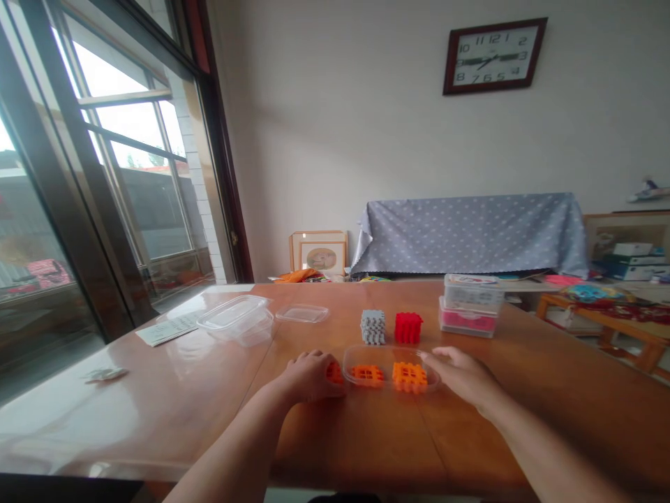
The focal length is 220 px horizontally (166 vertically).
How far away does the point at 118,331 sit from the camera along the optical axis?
2.606 feet

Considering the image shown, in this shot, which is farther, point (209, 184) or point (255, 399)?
point (209, 184)

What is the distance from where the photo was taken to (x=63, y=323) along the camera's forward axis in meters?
0.814

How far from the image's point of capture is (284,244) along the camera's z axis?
1942mm

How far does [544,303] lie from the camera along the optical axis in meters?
1.532

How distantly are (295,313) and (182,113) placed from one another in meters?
1.775

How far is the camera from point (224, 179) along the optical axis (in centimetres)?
149.7

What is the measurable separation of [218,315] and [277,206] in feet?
4.965

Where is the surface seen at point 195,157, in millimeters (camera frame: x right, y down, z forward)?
(-958, -854, 1502)

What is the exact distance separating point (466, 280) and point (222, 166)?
1637 mm

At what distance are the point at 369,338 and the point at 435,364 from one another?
19.3 centimetres

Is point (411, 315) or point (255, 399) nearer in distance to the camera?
point (255, 399)

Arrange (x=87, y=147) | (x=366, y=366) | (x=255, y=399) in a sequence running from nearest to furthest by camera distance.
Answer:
(x=255, y=399)
(x=366, y=366)
(x=87, y=147)

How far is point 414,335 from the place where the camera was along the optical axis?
0.543 m

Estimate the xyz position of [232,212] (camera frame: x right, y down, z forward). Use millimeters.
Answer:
(-747, -370, 1575)

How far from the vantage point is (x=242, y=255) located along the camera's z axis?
1709mm

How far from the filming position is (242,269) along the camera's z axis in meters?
1.762

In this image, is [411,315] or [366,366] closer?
[366,366]

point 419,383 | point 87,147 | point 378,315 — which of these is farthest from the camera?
point 87,147

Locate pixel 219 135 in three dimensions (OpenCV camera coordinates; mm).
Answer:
(-744, -981, 1415)

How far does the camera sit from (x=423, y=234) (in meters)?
1.641

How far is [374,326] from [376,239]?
1177 mm

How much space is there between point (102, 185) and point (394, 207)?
1472 millimetres
